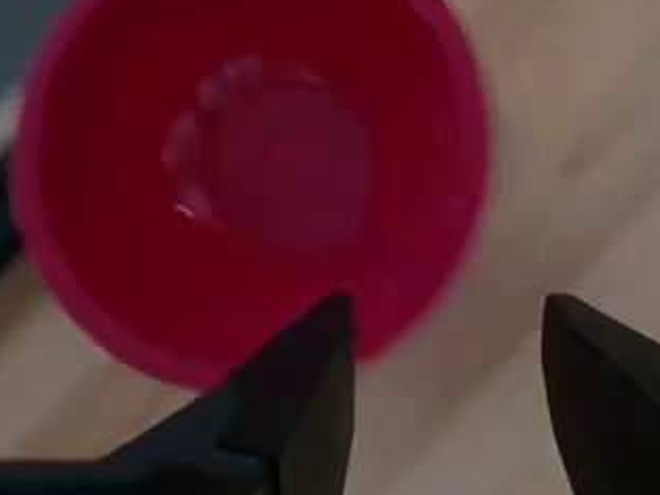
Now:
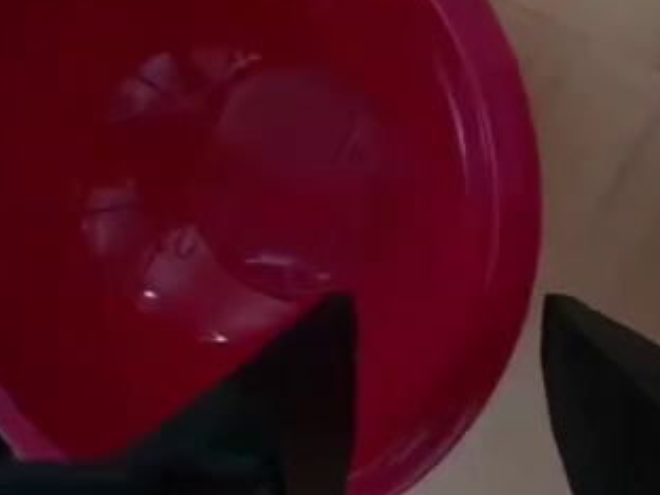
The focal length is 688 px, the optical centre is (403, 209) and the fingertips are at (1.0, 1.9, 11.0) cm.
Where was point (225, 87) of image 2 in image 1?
[269, 88]
